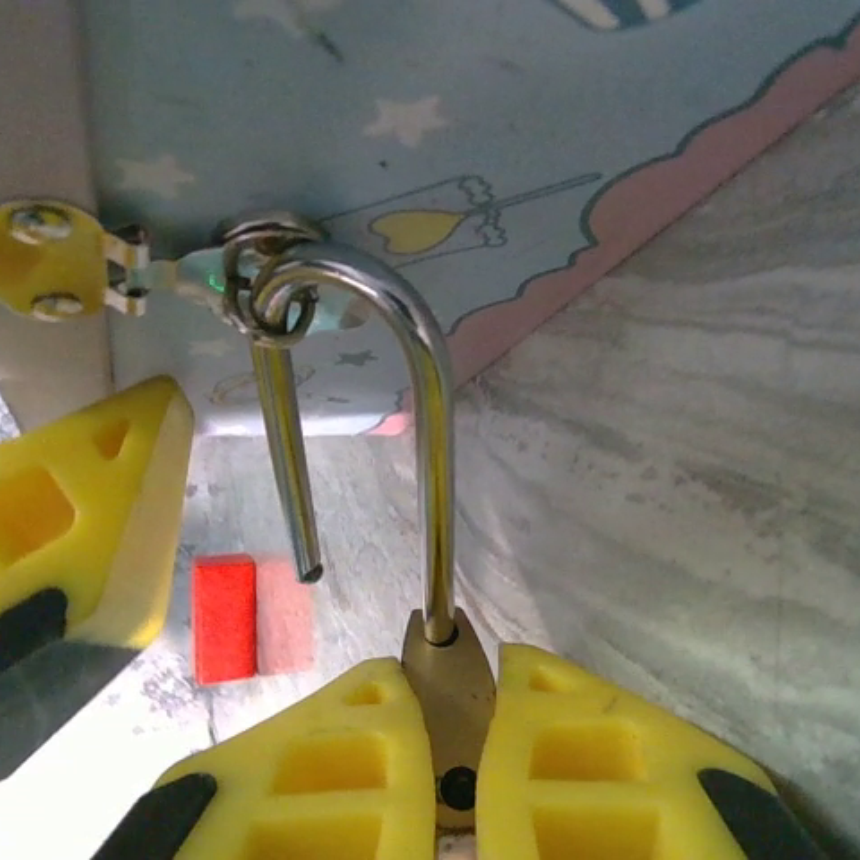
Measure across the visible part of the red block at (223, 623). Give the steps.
Physical size: about 6.2 cm
Edges: (223, 556), (223, 679)
Apparent size = 679 - 556 = 123 px
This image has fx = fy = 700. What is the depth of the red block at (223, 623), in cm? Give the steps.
Distance = focal length * physical size / apparent size = 700 * 6.2 / 123 = 35.3 cm
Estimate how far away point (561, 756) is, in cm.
7.2
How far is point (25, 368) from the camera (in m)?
0.094
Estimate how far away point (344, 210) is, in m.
0.068
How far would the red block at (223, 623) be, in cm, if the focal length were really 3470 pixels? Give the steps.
Distance = focal length * physical size / apparent size = 3470 * 6.2 / 123 = 174.9 cm
